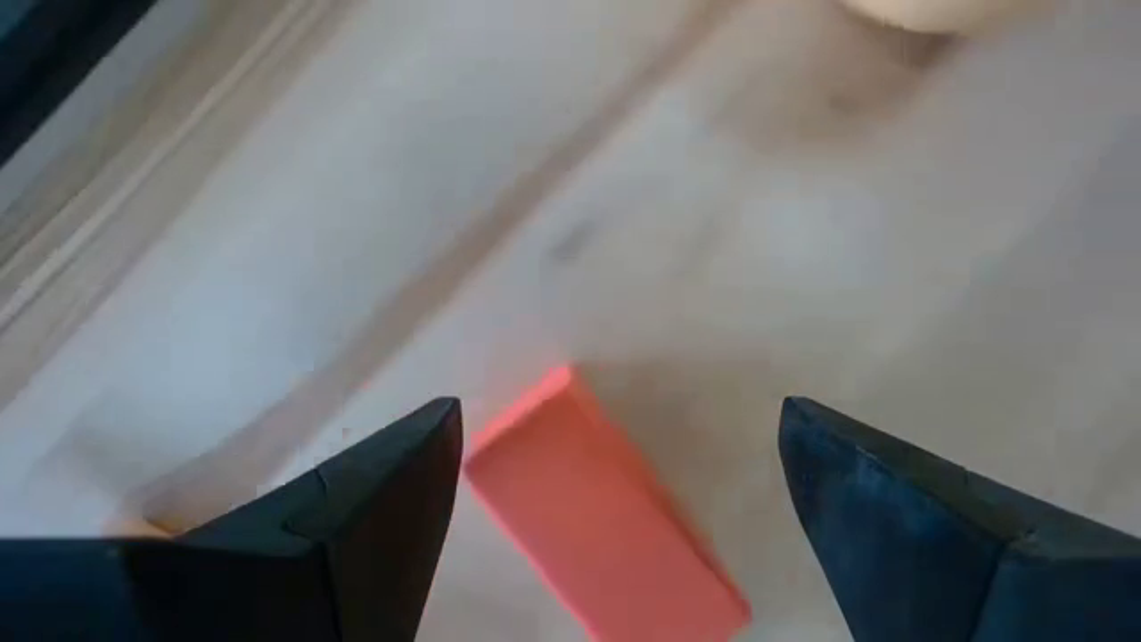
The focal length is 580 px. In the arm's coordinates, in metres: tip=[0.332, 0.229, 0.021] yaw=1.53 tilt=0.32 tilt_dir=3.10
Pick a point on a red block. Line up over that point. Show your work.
Red block: pixel (560, 475)
Going straight down, the gripper lands at: (616, 401)
Offset right in the image ≈ -0.013 m
Offset up in the image ≈ -0.016 m
Image right, in the arm's axes = (cos(yaw), sin(yaw)) = (cos(1.53), sin(1.53)) = (0.041, 0.999)
Image up, in the arm's axes = (-sin(yaw), cos(yaw)) = (-0.999, 0.041)
Move = offset right × image right + offset up × image up = -0.013 × (0.041, 0.999) + (-0.016) × (-0.999, 0.041) = (0.015, -0.014) m
Goal = tip + move = (0.332, 0.229) + (0.015, -0.014) = (0.347, 0.215) m
Length of the move = √(0.015² + (-0.014)²) = 0.021 m
Lined up before the move (within 0.02 m)? 0.021 ≥ 0.02, so no
